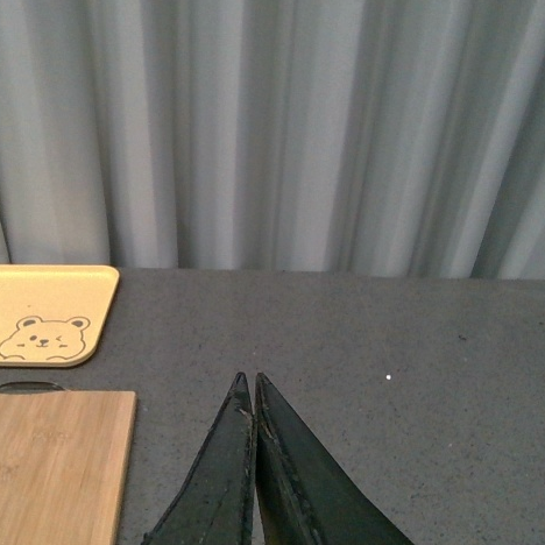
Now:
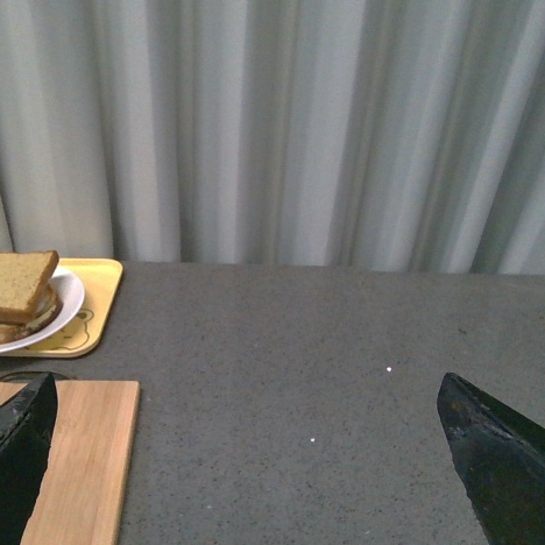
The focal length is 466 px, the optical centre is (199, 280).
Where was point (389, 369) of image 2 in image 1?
[389, 377]
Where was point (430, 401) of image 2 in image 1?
[429, 410]
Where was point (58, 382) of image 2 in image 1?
[54, 393]
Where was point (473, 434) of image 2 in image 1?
on the gripper
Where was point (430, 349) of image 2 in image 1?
[430, 357]
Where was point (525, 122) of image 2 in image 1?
[524, 126]
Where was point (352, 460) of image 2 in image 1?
[352, 472]
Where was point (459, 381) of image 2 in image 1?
on the gripper
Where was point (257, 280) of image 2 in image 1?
[255, 286]
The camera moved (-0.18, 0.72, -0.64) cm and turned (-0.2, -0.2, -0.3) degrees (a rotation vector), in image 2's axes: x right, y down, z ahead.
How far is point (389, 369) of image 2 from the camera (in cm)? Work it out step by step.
Same point in image 1: (389, 377)
Lens distortion: small
With the camera's turn undone = (389, 377) rotated by (0.2, 0.2, 0.3) degrees = (390, 376)
Shift in y = 376 − 369 = 7 px, too small to triangulate
Depth by eye ≈ 52.3 cm
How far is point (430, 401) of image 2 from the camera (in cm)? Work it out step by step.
Same point in image 1: (429, 410)
Lens distortion: small
With the camera's turn undone = (429, 410) rotated by (0.2, 0.2, 0.3) degrees = (430, 410)
Shift in y = 410 − 401 = 9 px, too small to triangulate
Depth by eye ≈ 48.0 cm
